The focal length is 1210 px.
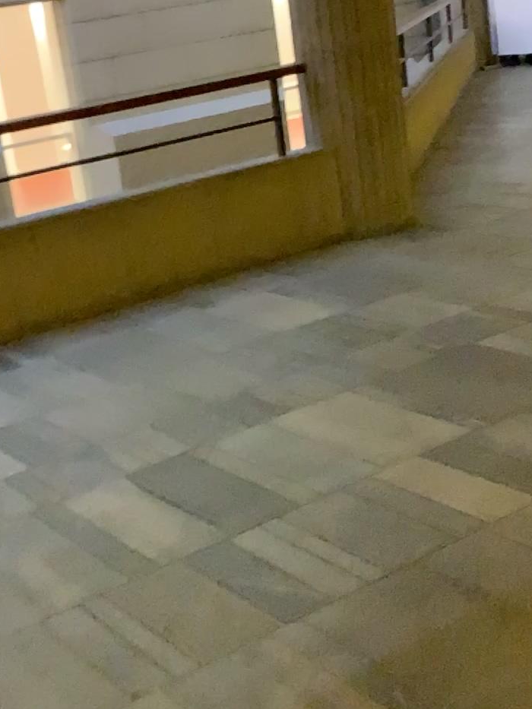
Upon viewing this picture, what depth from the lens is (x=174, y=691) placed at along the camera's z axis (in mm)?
2531

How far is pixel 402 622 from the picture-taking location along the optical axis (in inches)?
105

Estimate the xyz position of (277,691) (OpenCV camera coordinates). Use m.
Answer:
(0.02, 0.67, 2.48)

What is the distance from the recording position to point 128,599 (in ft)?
9.59

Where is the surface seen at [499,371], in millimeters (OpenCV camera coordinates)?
(779, 58, 4098)

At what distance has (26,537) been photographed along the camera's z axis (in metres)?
3.34

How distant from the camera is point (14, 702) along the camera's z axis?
2.55 metres

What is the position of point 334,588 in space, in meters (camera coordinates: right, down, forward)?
(0.16, 0.54, 2.85)

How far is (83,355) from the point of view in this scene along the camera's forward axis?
493cm

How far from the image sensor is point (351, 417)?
12.7ft

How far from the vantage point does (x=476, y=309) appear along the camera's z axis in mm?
4783

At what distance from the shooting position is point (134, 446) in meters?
3.90
